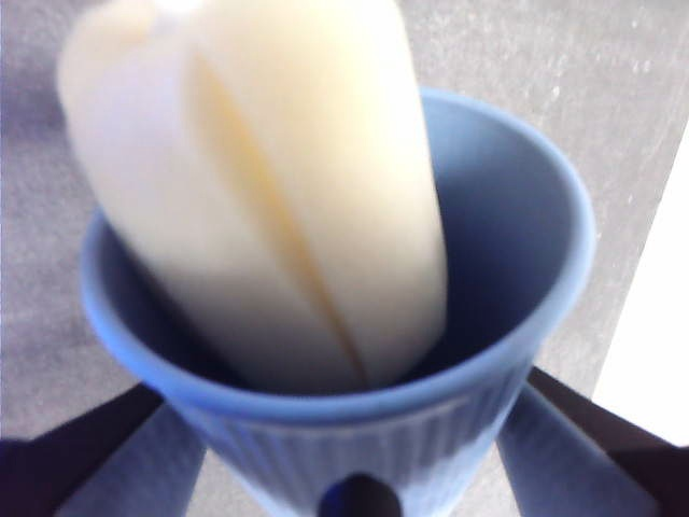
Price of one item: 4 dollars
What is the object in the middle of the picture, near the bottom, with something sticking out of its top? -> It is a blue cup with a ribbed lower part.
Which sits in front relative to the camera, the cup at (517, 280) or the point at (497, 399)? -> point at (497, 399)
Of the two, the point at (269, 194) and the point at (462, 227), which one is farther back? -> point at (462, 227)
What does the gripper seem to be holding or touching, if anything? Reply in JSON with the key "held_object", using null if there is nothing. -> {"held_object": "blue cup"}
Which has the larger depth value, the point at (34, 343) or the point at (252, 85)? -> point at (34, 343)
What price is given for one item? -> The price given for one item is 4 dollars.
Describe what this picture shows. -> A close-up view shows a blue cup with a cream-coloured, grooved object in or just above it, over a grey surface, with parts of a gripper at the bottom edge.
